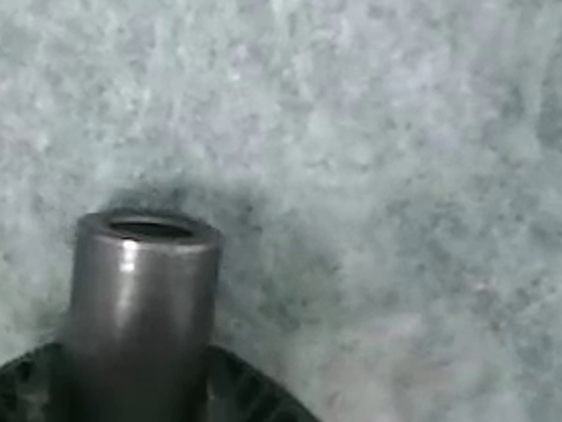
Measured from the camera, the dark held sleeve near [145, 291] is 0.102m away.
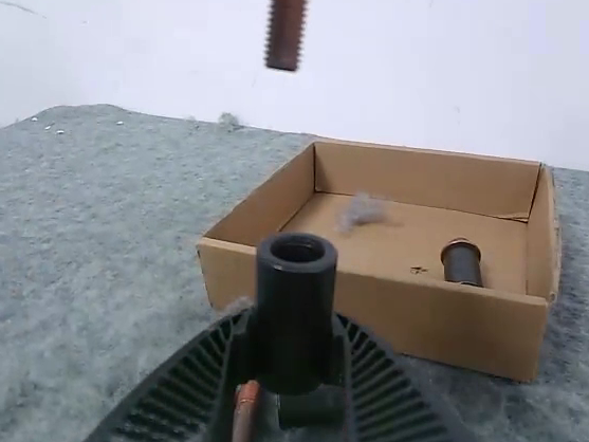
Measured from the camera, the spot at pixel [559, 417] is 0.173m away.
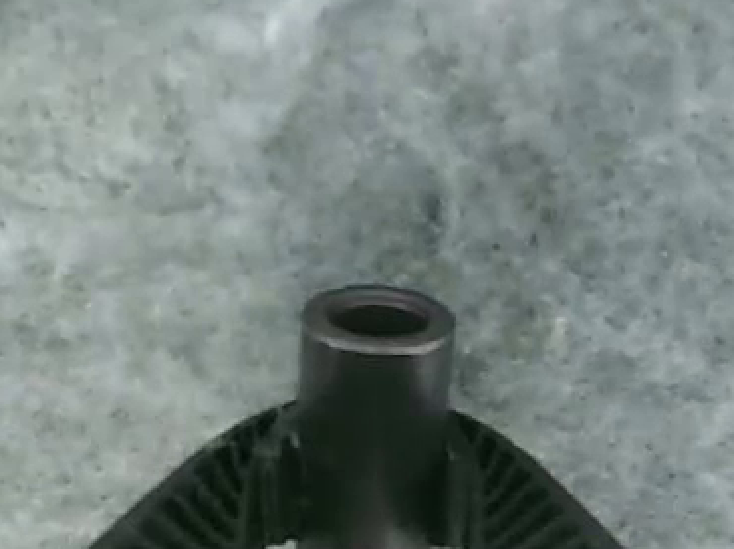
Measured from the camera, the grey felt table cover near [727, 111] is 0.123m away.
